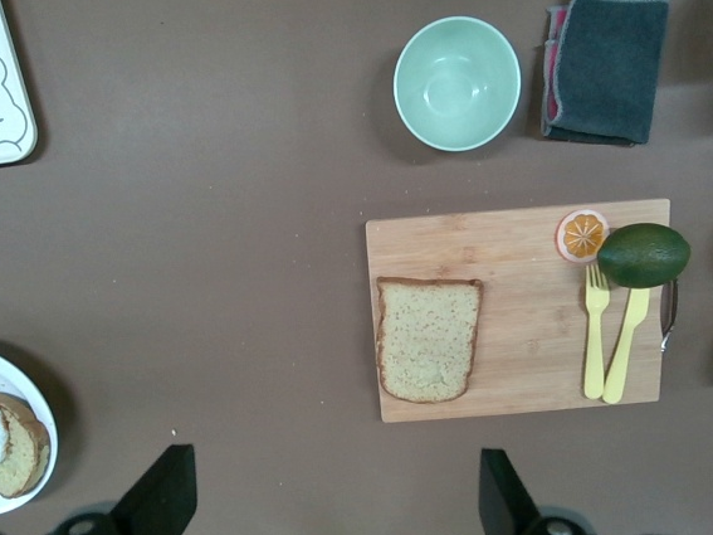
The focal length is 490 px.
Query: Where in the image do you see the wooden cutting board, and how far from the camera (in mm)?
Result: (521, 248), 527 millimetres
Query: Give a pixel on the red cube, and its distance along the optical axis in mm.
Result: no red cube in view
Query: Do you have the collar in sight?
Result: no
